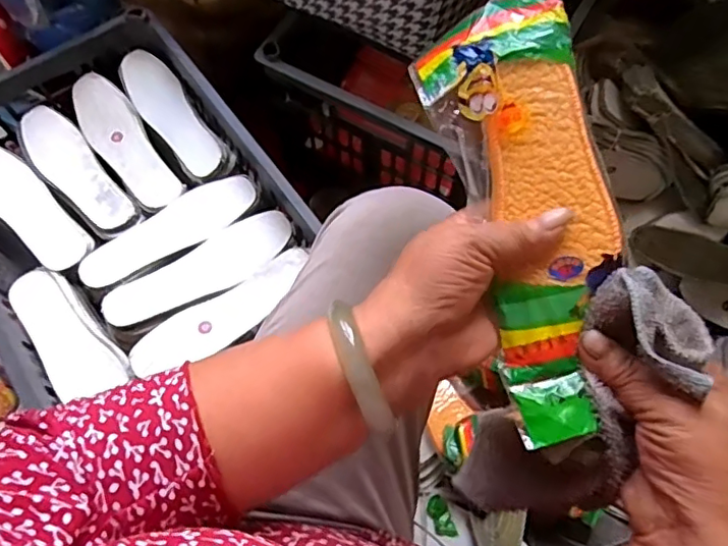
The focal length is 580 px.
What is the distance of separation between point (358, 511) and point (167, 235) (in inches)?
16.85

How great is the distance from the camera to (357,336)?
0.29m

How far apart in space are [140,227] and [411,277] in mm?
511

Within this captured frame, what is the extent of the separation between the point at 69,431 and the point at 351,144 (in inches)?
24.33

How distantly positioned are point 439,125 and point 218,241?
42.0 centimetres

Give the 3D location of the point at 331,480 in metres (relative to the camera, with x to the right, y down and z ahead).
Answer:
(-0.022, 0.141, 0.396)

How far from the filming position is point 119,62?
0.79 metres

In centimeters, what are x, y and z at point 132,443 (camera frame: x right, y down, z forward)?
(-11.4, 8.4, 28.3)

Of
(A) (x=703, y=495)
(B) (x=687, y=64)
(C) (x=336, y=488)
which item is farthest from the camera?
(B) (x=687, y=64)

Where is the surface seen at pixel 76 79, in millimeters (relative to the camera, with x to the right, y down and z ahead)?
(-387, -260, 774)

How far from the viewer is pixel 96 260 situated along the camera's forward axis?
0.69 m

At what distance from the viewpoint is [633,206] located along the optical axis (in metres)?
0.88

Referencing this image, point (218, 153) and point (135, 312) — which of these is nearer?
point (135, 312)

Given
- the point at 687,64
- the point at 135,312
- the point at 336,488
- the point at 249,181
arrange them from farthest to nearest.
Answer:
the point at 687,64
the point at 249,181
the point at 135,312
the point at 336,488

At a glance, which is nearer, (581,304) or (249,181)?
(581,304)

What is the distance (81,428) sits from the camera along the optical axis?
0.951 ft

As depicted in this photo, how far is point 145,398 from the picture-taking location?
30.0 centimetres

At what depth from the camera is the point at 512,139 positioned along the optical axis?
0.32 m

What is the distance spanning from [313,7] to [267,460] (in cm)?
62.5

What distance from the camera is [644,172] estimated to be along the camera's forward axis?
0.85 m

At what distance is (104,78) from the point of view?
78.3 cm

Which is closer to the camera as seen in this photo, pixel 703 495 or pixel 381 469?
pixel 703 495

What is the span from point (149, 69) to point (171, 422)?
638 mm
